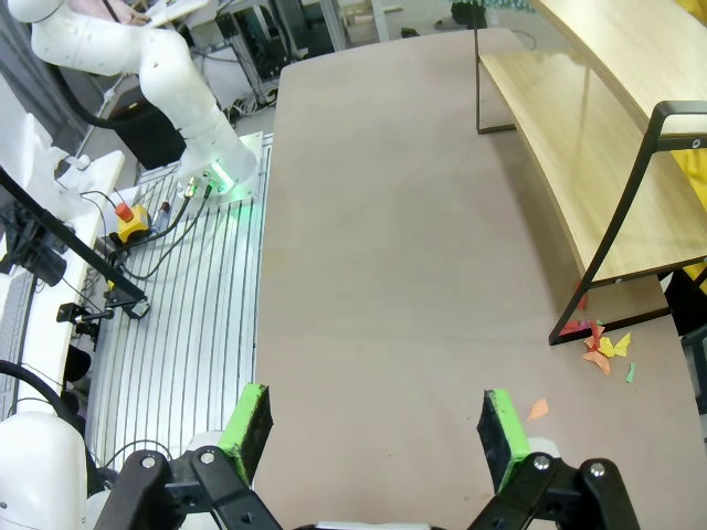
The z-distance from the camera to the point at 135,163 is 244.7 centimeters.
The distance between the lens and the point at 235,297 is 77.7 centimeters.
Going straight from the point at 219,236 to the point at 429,421 covers 63.1 centimeters.
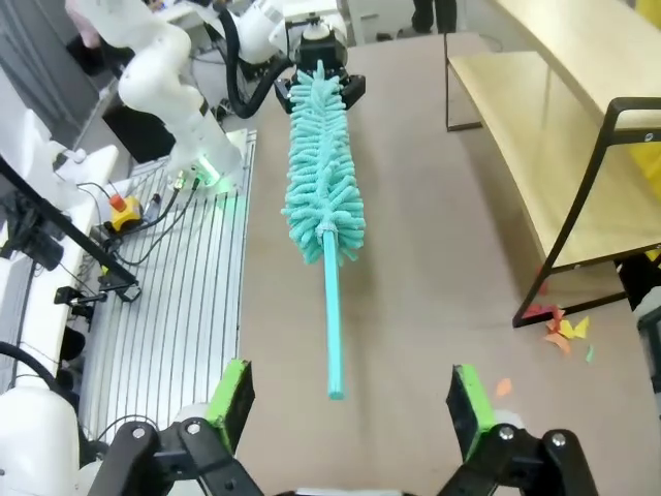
The z-distance from the camera to the point at 583,119 is 40.9 centimeters.
The distance between the lens and the point at 186,207 is 89.7 centimeters.
Going straight from the point at 250,133 to the point at 216,240 covers 36.2 centimeters.
